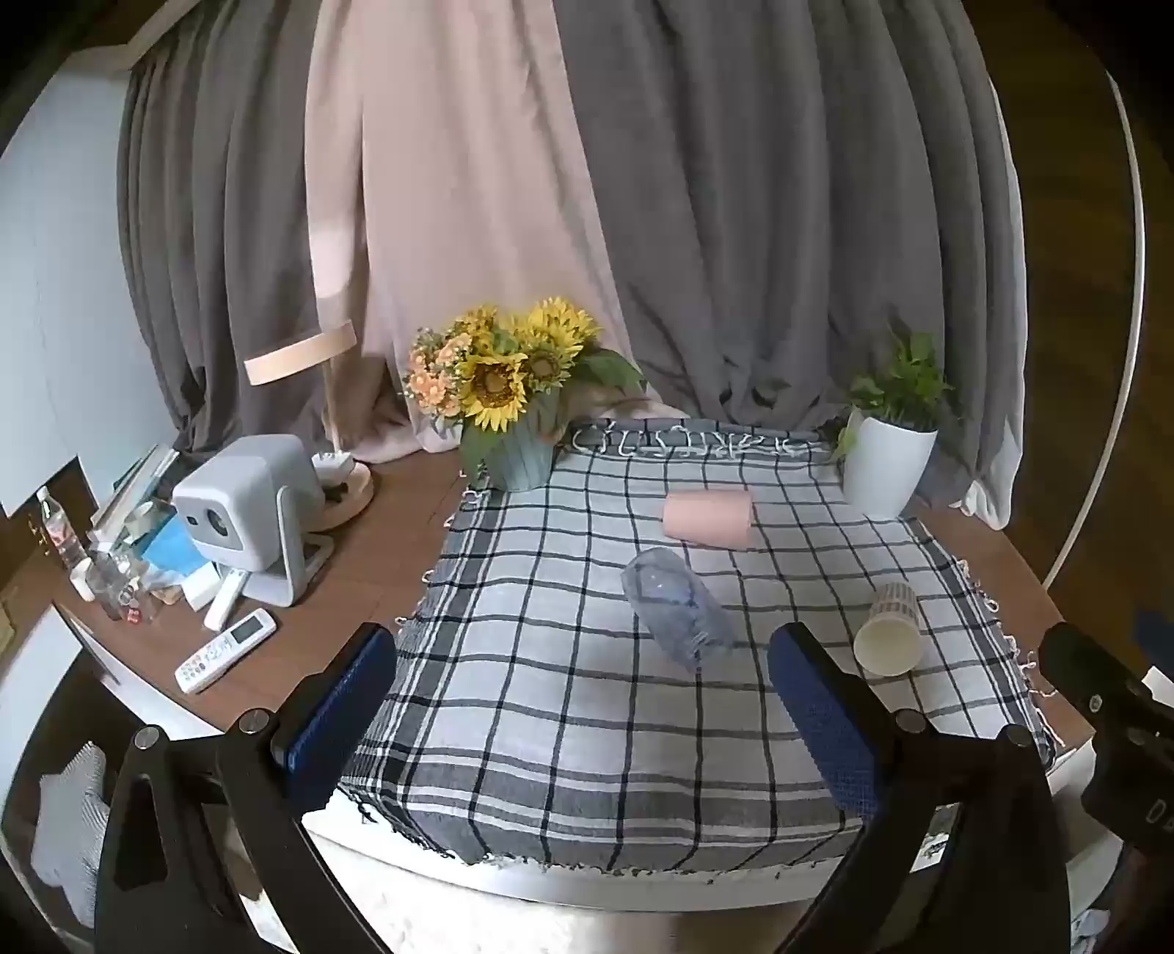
Put a dot at the midpoint of the projector and the white paper cup seen at x=890, y=630: is the white paper cup seen at x=890, y=630 to the dot's right or left? right
If a scanner swept across the photo starting from its left edge, which would it reach first, the remote or the white paper cup seen at x=890, y=630? the remote
Suppose a light puff of air blows the sunflower vase slightly toward the camera's right. Do the sunflower vase and the pink cup seen at x=709, y=518 end up further apart or closer together? closer together
Which side of the projector is the inner side, facing the sunflower vase, in the image, right or left? right
If the robot shifts sideways to the camera's right, does it go toward or away from the white plant pot seen at x=885, y=463? toward
In a photo editor, should I drag the remote right or left to bring it horizontally closer to the pink cup seen at x=709, y=518? right
